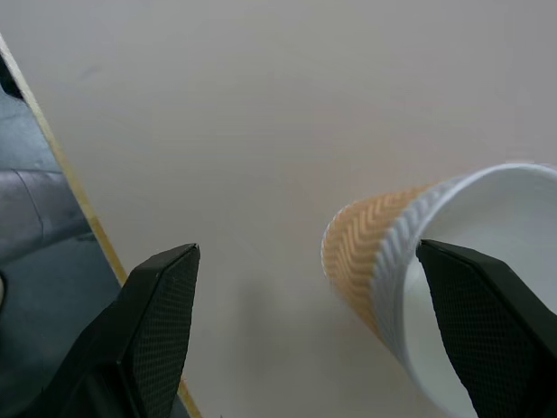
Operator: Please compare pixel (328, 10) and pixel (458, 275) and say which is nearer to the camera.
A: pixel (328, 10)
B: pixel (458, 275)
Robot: B
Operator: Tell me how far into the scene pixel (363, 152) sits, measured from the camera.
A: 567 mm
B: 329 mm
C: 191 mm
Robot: C
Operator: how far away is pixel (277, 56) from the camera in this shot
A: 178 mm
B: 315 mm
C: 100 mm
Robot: A
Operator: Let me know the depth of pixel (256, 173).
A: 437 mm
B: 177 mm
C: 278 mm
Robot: B
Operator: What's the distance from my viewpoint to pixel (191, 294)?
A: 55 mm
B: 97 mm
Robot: B
